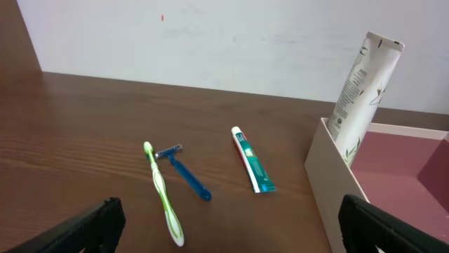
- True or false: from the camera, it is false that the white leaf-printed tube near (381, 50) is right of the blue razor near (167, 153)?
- false
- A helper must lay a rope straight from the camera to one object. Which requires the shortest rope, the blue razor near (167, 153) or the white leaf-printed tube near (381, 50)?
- the white leaf-printed tube
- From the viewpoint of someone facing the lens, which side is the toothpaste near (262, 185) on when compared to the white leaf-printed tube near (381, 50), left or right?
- right
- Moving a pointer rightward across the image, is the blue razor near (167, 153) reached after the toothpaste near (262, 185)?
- no
